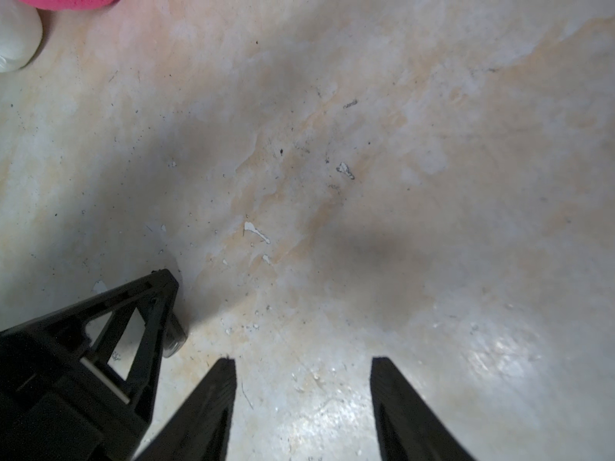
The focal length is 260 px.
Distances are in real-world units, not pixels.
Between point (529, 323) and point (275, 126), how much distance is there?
0.517ft

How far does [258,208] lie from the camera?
160 millimetres

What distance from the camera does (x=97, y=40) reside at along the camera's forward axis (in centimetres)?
20.5

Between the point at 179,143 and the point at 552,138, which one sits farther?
the point at 179,143

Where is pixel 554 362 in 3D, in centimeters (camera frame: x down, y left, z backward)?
(5.3, -10.5, -11.9)

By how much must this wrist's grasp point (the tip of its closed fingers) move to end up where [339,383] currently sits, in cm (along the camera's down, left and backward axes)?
(2.8, -1.9, -4.8)

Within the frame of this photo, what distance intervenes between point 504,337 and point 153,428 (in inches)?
8.82

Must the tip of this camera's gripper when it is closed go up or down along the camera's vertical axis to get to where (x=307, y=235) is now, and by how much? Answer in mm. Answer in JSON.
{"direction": "up", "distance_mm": 47}

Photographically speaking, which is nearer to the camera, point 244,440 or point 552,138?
point 552,138

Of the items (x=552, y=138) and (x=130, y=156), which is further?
(x=130, y=156)

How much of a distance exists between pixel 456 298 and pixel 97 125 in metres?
0.281

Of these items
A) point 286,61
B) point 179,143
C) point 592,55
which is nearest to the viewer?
point 592,55

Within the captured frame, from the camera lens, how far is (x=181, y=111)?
17.9 centimetres

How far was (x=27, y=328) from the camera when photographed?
10.2cm

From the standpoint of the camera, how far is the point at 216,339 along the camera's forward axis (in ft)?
0.546

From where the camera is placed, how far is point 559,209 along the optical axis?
4.71 inches

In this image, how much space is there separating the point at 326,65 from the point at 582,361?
17.8 cm

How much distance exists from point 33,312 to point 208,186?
0.707 feet

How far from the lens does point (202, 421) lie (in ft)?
0.214

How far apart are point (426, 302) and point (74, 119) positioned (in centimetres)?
30.2

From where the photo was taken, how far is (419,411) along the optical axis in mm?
71

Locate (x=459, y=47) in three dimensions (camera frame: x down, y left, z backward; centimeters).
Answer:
(-8.5, -7.5, -13.2)

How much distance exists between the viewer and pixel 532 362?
0.397ft

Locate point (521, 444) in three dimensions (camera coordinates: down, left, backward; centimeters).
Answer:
(8.8, -9.3, -12.1)

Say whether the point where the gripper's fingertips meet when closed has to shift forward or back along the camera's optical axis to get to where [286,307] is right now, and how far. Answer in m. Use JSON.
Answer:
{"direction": "forward", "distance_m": 0.058}

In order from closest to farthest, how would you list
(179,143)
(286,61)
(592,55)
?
(592,55) → (286,61) → (179,143)

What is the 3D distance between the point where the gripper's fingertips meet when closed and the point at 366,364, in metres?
0.058
